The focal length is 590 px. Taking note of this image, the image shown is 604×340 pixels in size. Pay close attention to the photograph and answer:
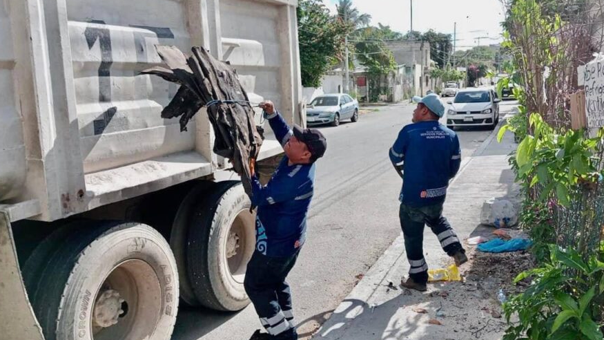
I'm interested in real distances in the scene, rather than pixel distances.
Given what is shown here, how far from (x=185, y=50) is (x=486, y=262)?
3441 mm

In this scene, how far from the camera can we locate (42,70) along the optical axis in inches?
113

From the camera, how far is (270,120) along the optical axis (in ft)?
13.6

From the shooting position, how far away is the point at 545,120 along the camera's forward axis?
501 centimetres

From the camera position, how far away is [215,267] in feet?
14.4

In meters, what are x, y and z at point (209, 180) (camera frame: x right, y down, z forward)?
(-0.73, 0.08, 4.70)

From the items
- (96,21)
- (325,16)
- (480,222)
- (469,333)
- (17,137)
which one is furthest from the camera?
(325,16)

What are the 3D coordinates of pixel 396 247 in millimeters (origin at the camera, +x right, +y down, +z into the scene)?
(1020, 838, 6352)

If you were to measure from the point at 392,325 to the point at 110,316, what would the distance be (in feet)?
6.61

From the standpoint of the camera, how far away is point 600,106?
2.83 m

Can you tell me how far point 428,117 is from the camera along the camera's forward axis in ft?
16.2

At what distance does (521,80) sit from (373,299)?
2.86 metres

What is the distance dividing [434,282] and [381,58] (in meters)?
41.8

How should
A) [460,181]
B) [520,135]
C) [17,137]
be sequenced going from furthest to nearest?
[460,181] > [520,135] > [17,137]

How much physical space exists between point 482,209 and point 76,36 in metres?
5.28

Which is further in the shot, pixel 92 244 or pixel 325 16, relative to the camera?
pixel 325 16

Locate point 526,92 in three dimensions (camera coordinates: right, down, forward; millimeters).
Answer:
(2219, -768, 5810)

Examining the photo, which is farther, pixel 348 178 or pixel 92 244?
pixel 348 178

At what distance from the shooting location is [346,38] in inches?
1273

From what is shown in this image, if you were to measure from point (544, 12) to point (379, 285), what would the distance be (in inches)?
113

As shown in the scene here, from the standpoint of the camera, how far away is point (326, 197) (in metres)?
9.36

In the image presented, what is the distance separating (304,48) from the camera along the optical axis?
2677 cm

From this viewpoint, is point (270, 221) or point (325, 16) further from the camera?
point (325, 16)
